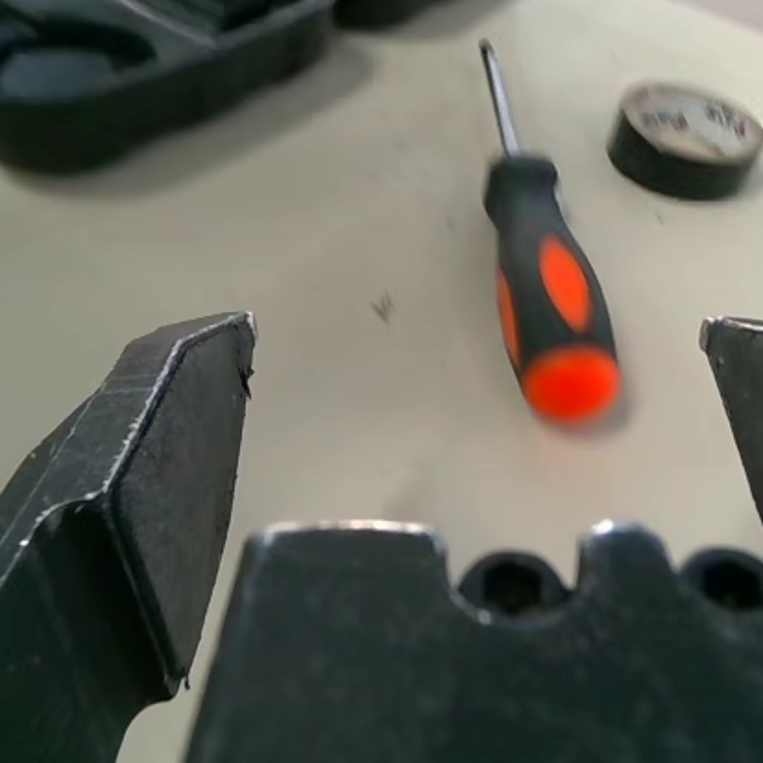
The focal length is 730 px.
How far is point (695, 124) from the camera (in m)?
0.254
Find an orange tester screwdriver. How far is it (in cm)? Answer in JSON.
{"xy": [558, 337], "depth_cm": 17.5}
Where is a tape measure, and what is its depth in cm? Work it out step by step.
Pixel: (686, 143)
Edge pixels: (617, 120), (752, 165)
Apparent size = √((752 - 617)² + (165 - 120)²) = 142 px
Physical size ≈ 4.7 cm
Depth = focal length × physical size / apparent size = 730 × 4.7 / 142 = 24.2 cm
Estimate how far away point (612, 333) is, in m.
0.180
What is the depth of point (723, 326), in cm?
10.0
